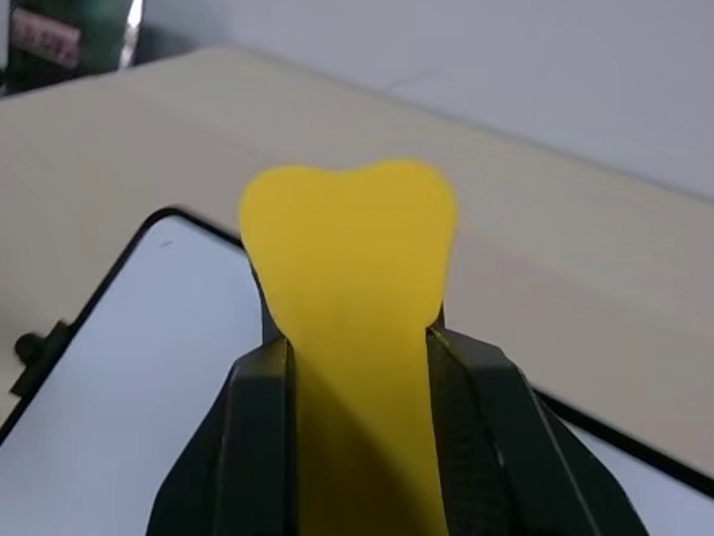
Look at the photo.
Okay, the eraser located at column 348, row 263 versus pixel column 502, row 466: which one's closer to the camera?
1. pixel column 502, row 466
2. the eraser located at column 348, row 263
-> 1
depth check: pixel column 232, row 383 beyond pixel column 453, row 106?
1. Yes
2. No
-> 2
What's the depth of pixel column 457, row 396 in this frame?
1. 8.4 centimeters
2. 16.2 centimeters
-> 1
